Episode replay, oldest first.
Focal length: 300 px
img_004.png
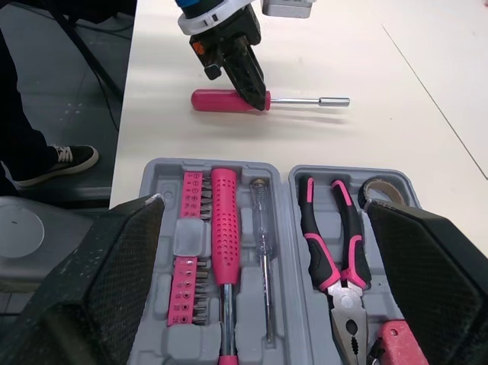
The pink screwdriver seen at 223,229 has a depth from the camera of 9.3 inches.
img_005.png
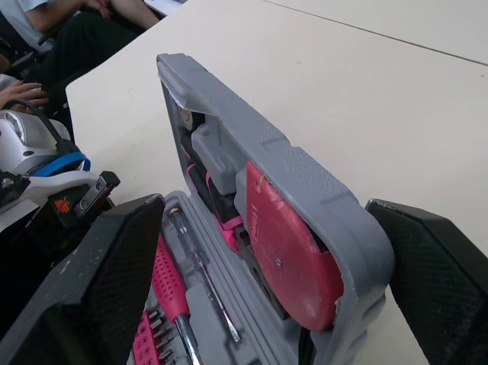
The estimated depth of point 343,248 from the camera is 2.8 inches.
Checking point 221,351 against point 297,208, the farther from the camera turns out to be point 221,351.
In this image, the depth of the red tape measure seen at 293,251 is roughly 3.3 inches.
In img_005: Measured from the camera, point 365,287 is 2.8 inches away.
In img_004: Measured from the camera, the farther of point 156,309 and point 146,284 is point 156,309.
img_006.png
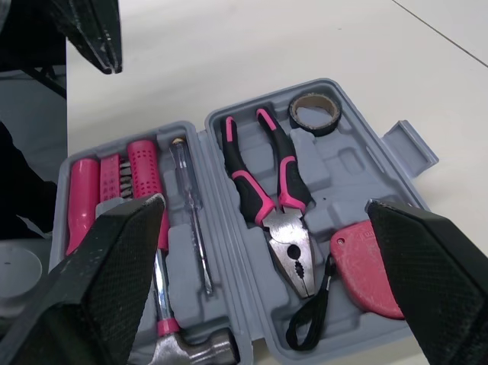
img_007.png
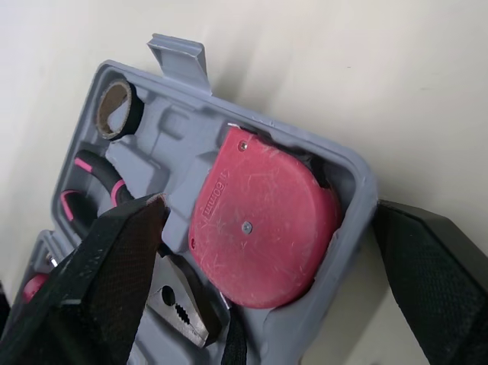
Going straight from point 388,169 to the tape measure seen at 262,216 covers 1.7 inches.
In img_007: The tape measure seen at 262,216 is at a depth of 4.0 inches.
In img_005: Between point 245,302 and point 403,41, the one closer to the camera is point 245,302.
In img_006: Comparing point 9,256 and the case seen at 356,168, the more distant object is point 9,256.
